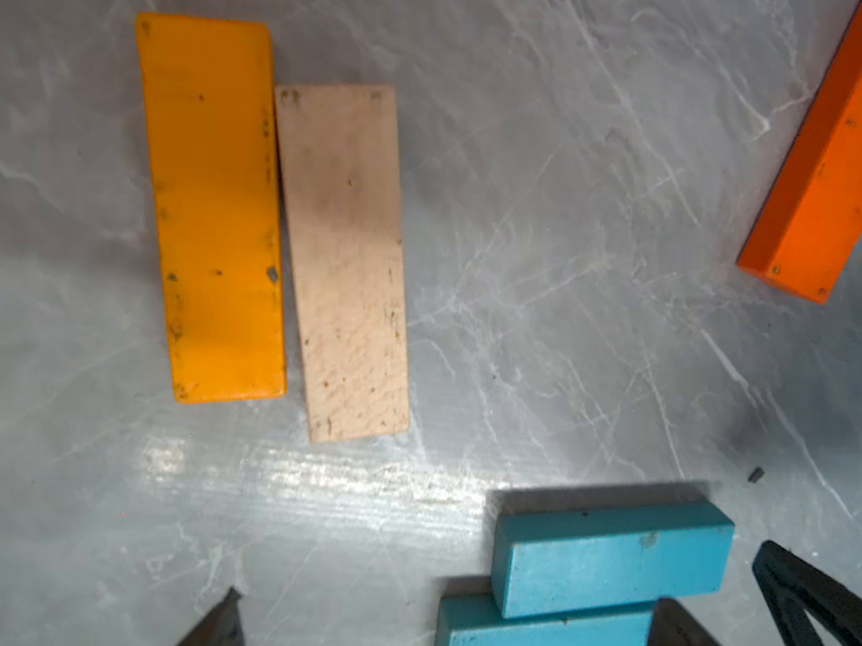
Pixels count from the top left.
Operator: What would you say the width of the tan plank near 338,123 is?
Robot: 28 mm.
Operator: Do you know how wide the long teal-blue block near 605,556 is?
[A] 12 mm
[B] 16 mm
[C] 23 mm
[D] 33 mm
Robot: [D] 33 mm
Operator: Looking at the picture, what's the actual width of the orange-yellow block near 207,60?
[A] 14 mm
[B] 56 mm
[C] 28 mm
Robot: [C] 28 mm
